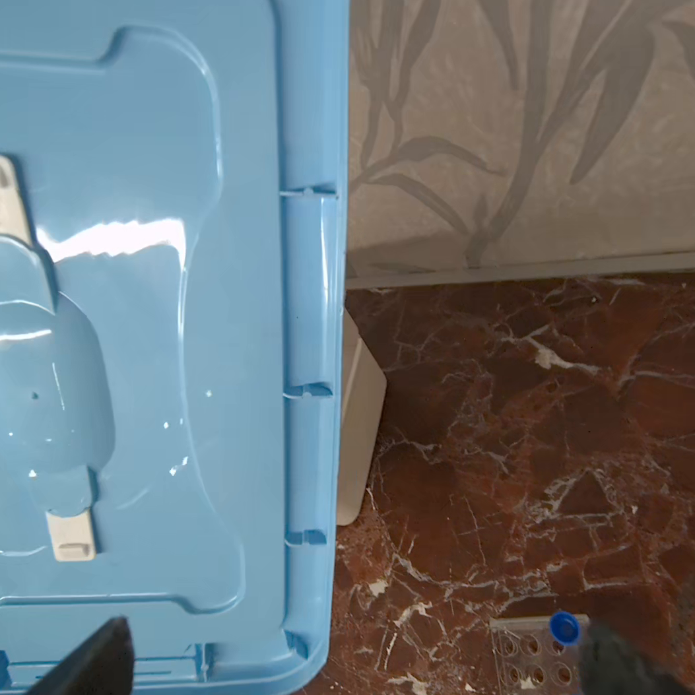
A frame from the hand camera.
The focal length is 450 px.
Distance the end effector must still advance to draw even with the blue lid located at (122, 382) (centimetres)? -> 10.1 cm
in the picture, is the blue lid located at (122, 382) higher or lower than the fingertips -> higher
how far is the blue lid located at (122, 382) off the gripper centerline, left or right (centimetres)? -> 9.0 cm to the left
